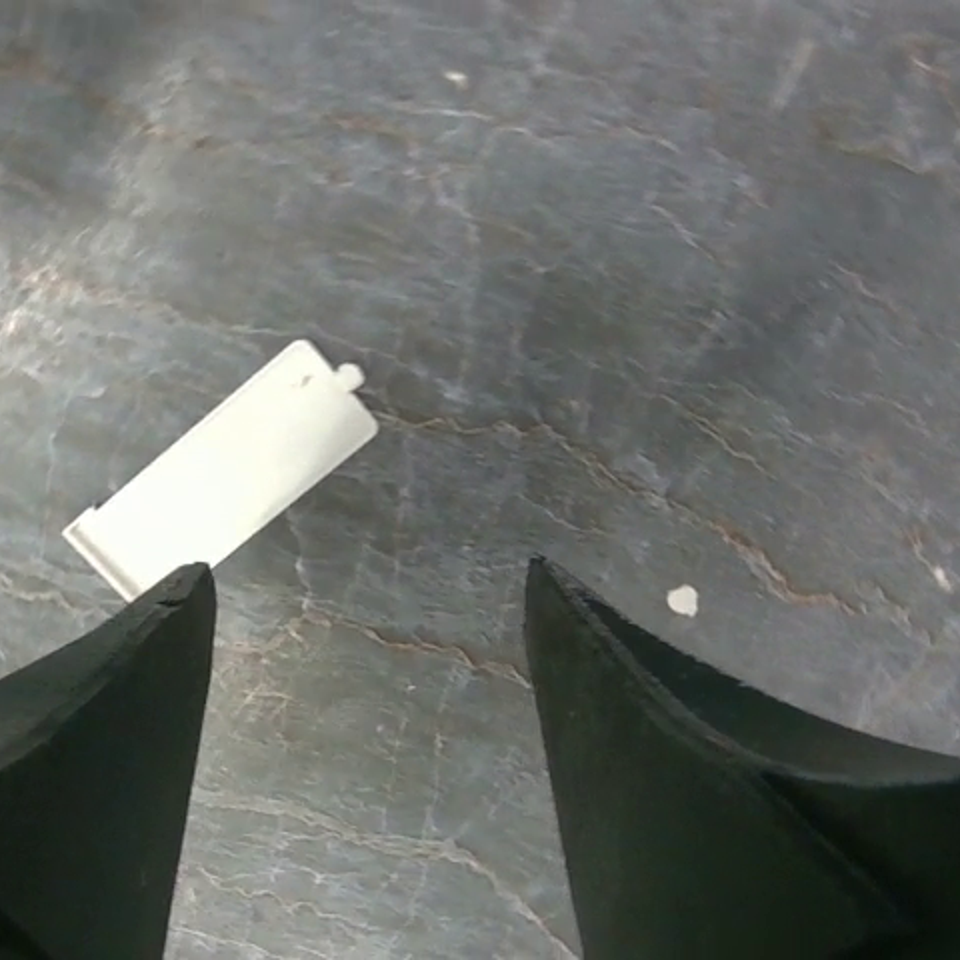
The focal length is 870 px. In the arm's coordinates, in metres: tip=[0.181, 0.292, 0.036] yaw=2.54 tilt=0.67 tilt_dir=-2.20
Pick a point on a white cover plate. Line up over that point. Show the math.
White cover plate: at (223, 487)
Where the gripper would land: (366, 537)
Offset right in the image ≈ -0.029 m
Offset up in the image ≈ 0.010 m
Image right, in the arm's axes = (cos(yaw), sin(yaw)) = (cos(2.54), sin(2.54)) = (-0.824, 0.566)
Image up, in the arm's axes = (-sin(yaw), cos(yaw)) = (-0.566, -0.824)
Move = offset right · image right + offset up · image up = -0.029 · (-0.824, 0.566) + 0.010 · (-0.566, -0.824) = (0.018, -0.025) m
Target = tip + move = (0.181, 0.292) + (0.018, -0.025) = (0.199, 0.267) m
Length of the move = √(0.018² + (-0.025)²) = 0.031 m
Already lined up (within 0.02 m)? 0.031 ≥ 0.02, so no
